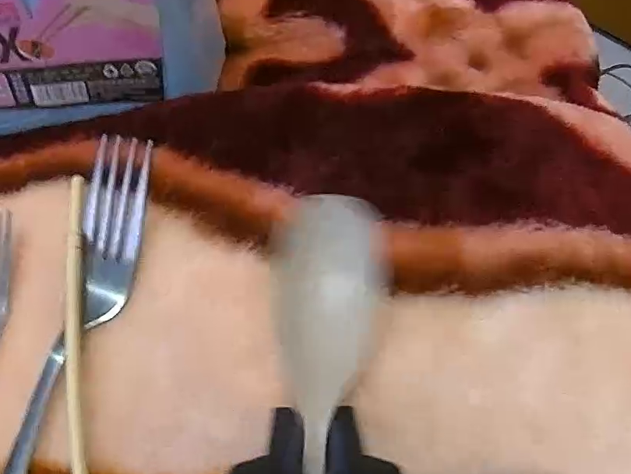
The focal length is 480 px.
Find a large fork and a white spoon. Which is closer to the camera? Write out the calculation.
Large fork: pixel (114, 225), depth ≈ 15.3 cm
White spoon: pixel (326, 256), depth ≈ 12.6 cm
Depths: 12.6 < 15.3
Closer: white spoon
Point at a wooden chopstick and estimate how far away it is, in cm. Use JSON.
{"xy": [79, 472], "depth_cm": 12.0}
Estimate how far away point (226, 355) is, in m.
0.136
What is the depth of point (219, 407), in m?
0.130
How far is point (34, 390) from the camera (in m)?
0.135
